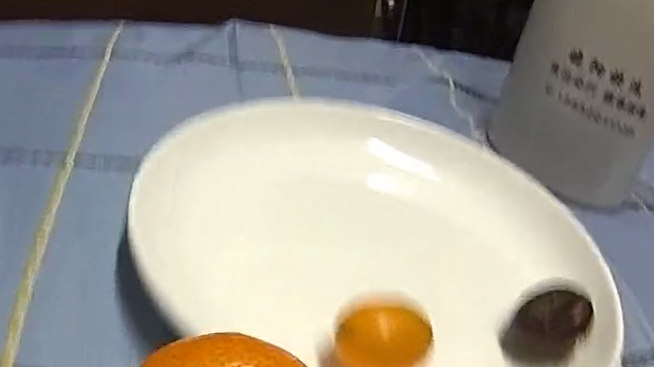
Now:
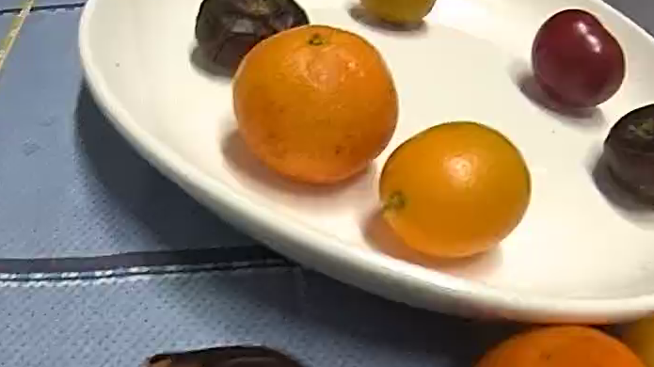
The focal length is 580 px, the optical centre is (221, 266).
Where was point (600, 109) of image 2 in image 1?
[514, 284]
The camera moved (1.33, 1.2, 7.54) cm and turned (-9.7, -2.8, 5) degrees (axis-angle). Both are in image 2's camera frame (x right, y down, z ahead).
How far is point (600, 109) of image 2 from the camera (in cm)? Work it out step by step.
Match in image 1: (514, 284)
Lens distortion: too large to triangulate
Depth by eye: about 20.9 cm
